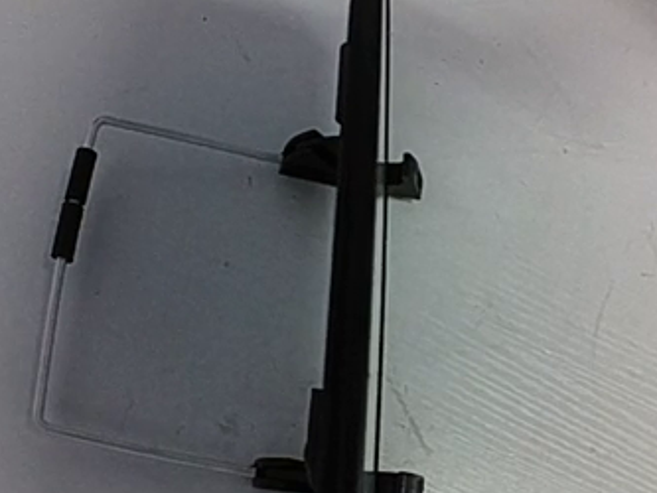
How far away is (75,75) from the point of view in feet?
1.132

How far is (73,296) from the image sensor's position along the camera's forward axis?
296mm

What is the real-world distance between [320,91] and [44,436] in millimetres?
234

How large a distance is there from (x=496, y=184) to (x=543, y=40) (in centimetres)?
13.5

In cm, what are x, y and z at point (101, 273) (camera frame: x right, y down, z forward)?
(-10.7, 1.2, 30.4)

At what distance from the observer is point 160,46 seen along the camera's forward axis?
36.5cm

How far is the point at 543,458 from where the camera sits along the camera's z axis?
1.022 ft

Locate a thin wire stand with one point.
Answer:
[52, 324]

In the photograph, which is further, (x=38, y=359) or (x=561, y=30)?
(x=561, y=30)

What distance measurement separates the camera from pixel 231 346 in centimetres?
30.3

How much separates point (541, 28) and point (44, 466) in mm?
410

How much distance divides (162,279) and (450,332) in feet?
0.469

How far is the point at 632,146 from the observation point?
41.3cm

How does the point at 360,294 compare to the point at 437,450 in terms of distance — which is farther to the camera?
the point at 437,450

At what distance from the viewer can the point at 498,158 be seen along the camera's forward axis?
0.382 m

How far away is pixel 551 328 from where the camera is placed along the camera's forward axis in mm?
343

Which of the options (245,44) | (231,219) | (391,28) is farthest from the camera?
(391,28)

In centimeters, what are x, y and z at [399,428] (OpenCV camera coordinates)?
(3.3, 8.5, 30.4)
